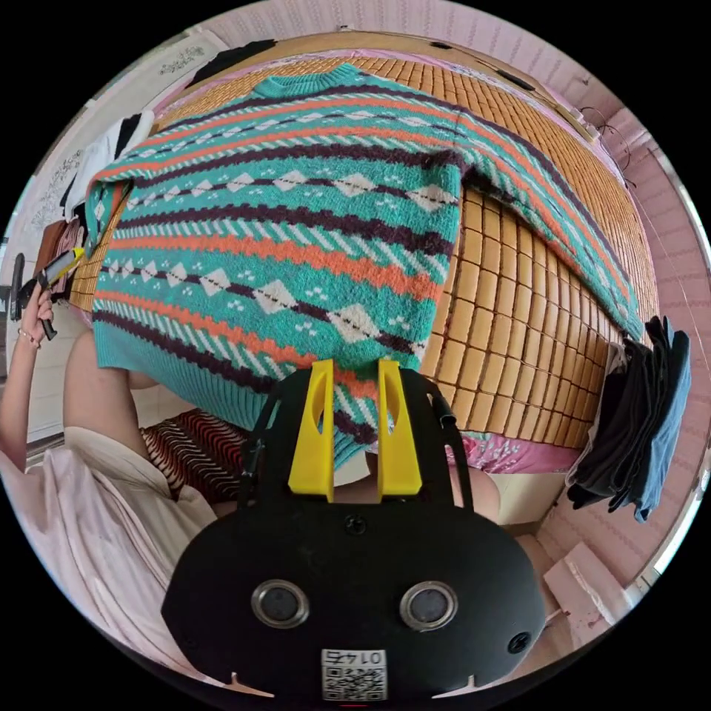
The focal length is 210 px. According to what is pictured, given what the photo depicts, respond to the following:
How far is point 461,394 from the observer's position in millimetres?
210

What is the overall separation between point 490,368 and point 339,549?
231mm

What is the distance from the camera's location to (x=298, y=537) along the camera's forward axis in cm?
4.1

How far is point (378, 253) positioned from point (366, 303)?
50 mm

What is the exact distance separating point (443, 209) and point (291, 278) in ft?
0.55

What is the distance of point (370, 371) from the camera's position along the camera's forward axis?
7.55 inches

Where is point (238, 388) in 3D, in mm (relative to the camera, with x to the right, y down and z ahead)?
(-128, 28, 203)

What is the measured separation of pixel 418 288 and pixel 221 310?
20.6cm

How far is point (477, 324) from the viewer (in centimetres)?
20.4

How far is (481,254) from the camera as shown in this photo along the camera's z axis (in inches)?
7.77

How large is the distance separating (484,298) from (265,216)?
0.26m

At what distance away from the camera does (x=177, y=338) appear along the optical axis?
0.664 ft

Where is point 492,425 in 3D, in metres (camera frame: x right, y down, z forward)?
(0.160, 0.074, 0.211)

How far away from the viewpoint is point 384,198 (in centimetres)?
17.4

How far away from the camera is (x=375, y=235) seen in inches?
7.03

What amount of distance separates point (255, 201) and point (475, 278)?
0.899 ft

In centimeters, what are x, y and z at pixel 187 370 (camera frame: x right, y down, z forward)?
(-21.1, 1.0, 20.8)

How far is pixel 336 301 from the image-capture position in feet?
0.63
